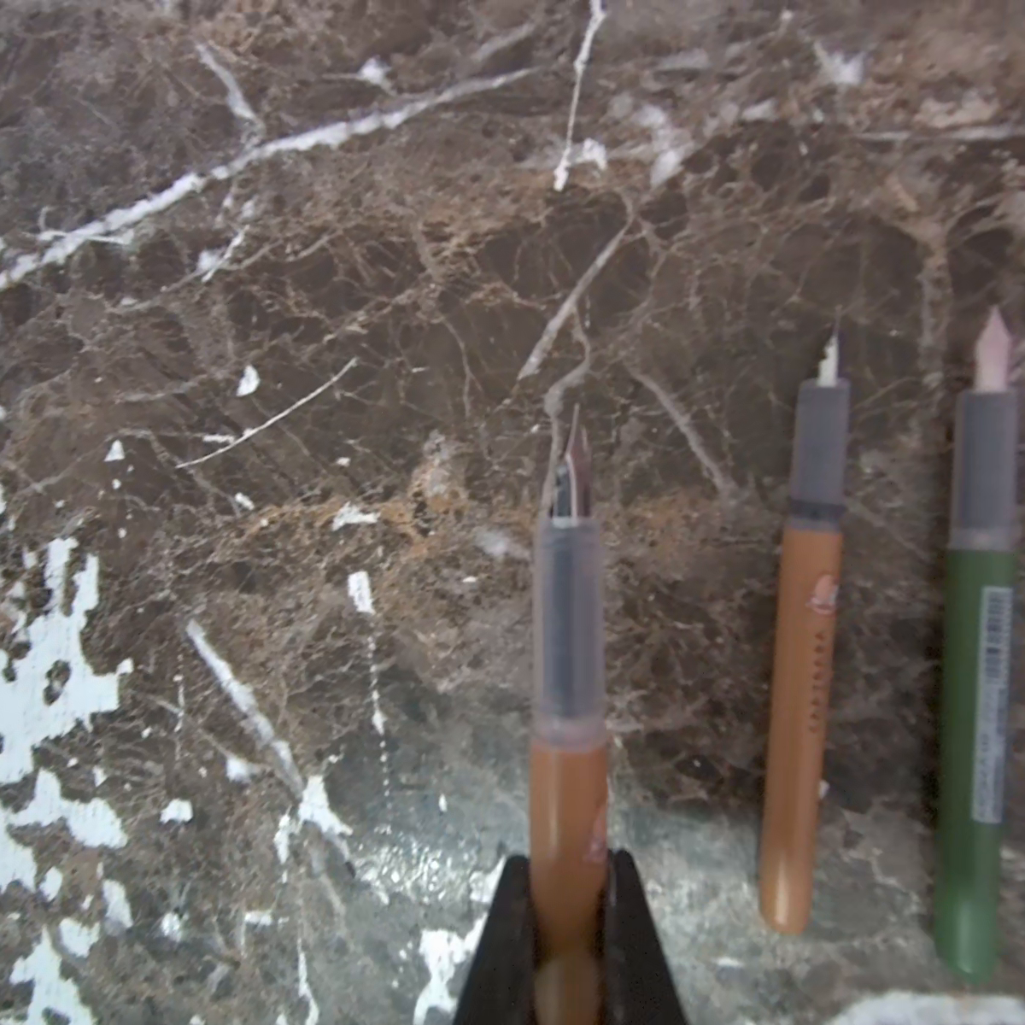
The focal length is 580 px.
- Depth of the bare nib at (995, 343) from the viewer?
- 11.6 cm.
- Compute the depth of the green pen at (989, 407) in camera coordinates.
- 11.6 cm.
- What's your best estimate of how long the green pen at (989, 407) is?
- 12.6 cm.
